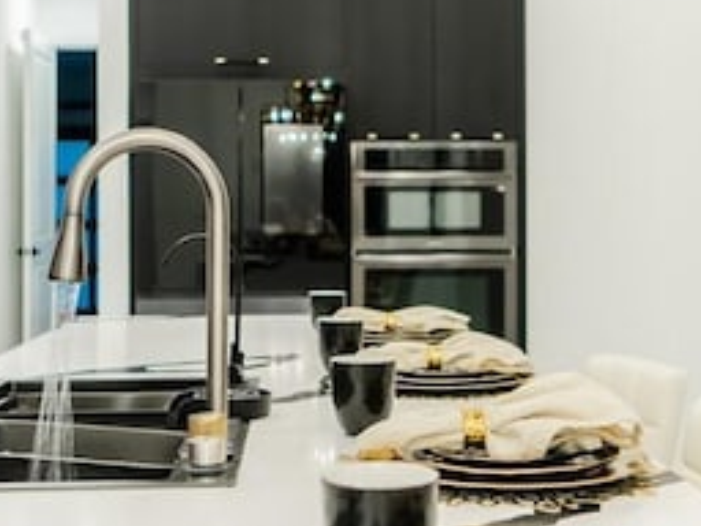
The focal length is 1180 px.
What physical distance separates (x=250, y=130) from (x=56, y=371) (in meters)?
2.97

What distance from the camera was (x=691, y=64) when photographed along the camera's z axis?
5.09 metres

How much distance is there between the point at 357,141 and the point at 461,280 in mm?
686

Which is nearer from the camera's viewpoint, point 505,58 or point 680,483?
point 680,483

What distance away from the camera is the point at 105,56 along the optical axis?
15.8ft

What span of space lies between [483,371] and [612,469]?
0.66m

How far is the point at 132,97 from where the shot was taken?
462 centimetres

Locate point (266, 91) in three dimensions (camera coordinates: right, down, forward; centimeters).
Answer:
(-32, -67, 458)

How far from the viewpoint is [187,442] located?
1.25 meters

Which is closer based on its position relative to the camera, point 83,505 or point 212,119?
point 83,505

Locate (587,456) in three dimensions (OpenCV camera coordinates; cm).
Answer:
(24, 19, 119)

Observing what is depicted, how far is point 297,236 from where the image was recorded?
4.57 metres

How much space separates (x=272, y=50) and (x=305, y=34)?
147mm

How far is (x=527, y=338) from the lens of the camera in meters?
4.84

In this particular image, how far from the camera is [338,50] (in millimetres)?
4670

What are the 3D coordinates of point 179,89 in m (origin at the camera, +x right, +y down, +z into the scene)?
(-0.66, -0.68, 4.59)

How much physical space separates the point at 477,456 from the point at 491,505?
3.0 inches

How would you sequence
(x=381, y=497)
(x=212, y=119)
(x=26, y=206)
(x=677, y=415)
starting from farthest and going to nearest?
(x=26, y=206), (x=212, y=119), (x=677, y=415), (x=381, y=497)

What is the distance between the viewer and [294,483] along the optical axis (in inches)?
47.3

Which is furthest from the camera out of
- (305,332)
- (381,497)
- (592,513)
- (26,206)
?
(26,206)

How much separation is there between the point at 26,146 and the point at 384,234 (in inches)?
145

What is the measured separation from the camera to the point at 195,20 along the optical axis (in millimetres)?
4629

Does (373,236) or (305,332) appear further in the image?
(373,236)
